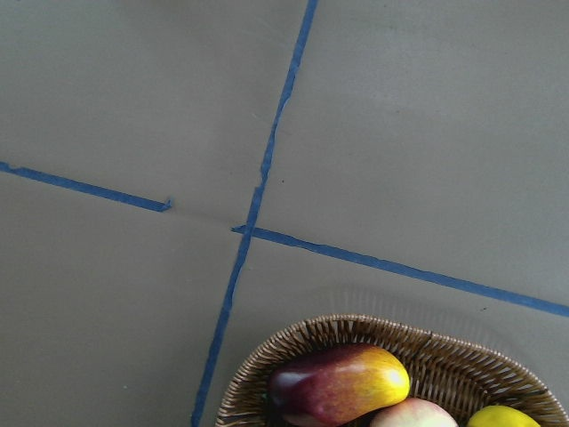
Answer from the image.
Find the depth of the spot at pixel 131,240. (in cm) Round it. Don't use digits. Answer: Forty-three centimetres.
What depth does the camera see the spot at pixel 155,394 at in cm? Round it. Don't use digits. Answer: Forty-one centimetres.
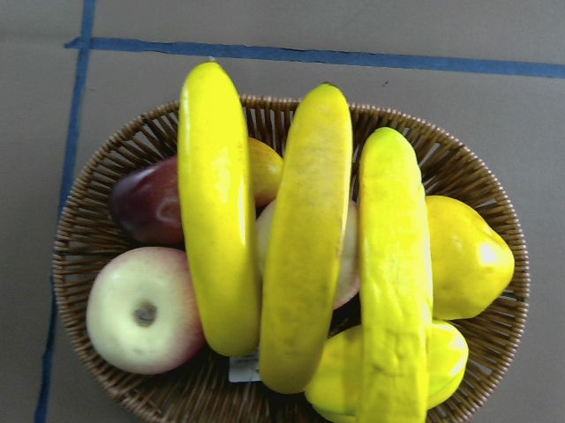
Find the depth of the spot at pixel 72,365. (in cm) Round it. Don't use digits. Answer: Thirty-three centimetres.
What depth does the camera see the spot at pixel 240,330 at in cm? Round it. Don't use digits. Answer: Twenty-two centimetres.
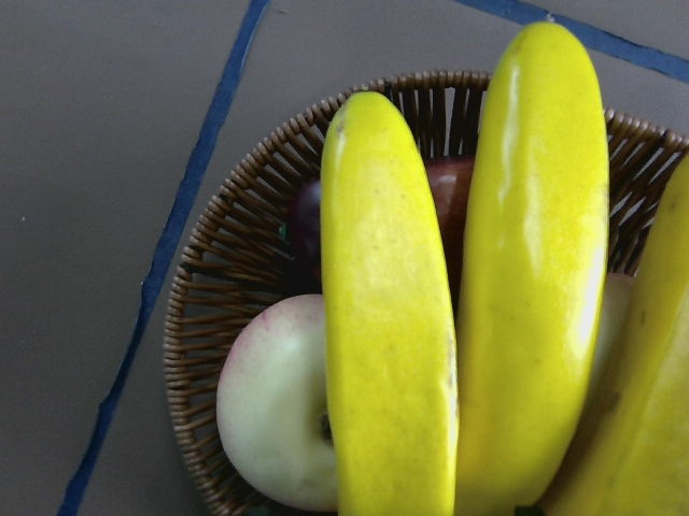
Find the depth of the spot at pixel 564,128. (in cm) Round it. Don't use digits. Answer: Fifteen centimetres.
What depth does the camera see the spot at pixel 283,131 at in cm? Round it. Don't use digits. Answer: Twenty centimetres.
